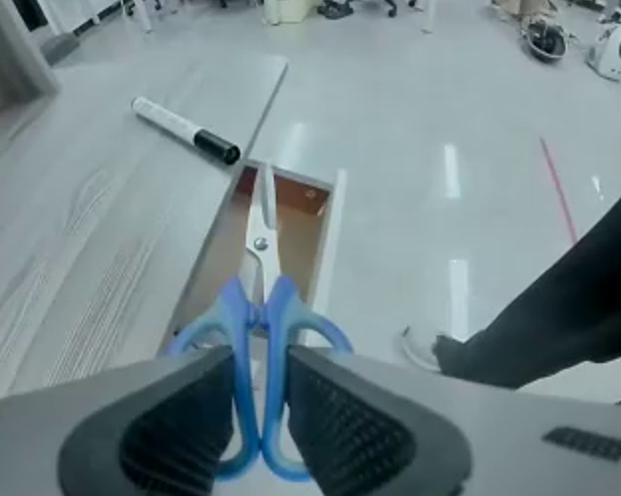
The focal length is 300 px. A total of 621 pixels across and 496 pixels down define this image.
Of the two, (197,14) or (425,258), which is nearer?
(425,258)

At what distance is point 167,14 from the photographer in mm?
2234

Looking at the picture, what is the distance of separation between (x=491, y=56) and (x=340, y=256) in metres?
1.819

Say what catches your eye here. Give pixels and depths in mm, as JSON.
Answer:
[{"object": "scissors", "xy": [262, 292], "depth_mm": 137}]

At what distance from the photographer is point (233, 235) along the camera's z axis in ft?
1.107

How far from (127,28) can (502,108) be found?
3.266 m

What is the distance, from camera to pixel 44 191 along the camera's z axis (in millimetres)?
198

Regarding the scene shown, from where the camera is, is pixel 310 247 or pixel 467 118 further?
pixel 467 118

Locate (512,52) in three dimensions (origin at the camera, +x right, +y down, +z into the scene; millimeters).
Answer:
(1495, -1305, 1695)

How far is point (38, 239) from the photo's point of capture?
17.4cm

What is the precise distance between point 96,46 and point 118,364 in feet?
10.766

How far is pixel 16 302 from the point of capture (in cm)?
14.9

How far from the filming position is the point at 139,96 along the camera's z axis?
0.858 feet

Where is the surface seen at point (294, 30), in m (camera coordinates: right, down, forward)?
(-0.068, -1.558, 1.819)

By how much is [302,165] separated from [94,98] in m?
0.953

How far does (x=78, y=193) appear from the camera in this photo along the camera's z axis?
196mm

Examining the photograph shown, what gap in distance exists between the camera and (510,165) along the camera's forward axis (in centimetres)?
117.7

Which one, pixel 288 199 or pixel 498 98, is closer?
pixel 288 199
